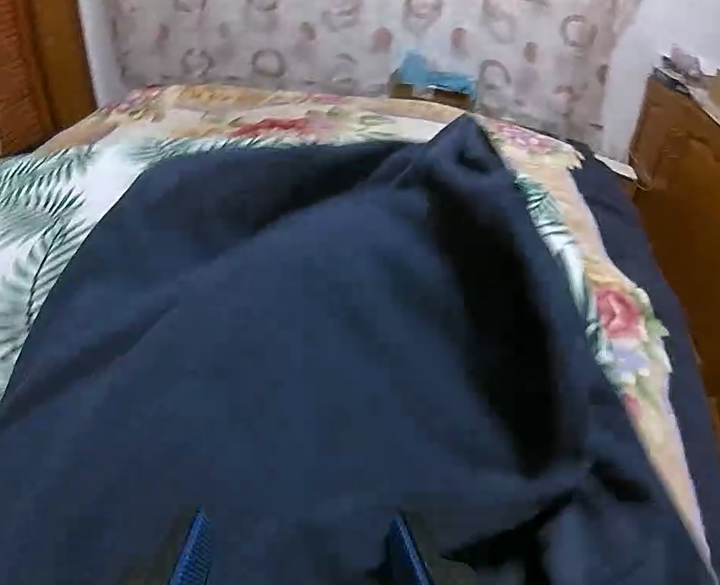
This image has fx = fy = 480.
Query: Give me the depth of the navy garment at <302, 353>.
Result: approximately 13.8 cm
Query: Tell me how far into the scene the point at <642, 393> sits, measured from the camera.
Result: approximately 53.3 cm
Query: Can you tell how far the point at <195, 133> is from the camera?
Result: approximately 103.8 cm
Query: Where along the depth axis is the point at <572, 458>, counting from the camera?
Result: approximately 12.5 cm
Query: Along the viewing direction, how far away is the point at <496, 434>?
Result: approximately 13.4 cm
